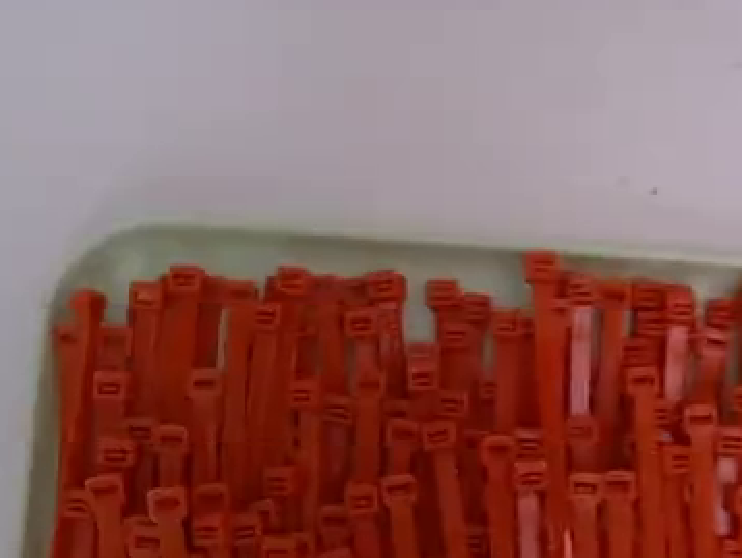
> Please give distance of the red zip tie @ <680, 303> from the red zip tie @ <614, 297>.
19 mm
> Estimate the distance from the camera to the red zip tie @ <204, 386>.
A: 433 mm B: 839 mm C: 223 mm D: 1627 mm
C
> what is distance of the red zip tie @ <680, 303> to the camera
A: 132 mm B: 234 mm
B
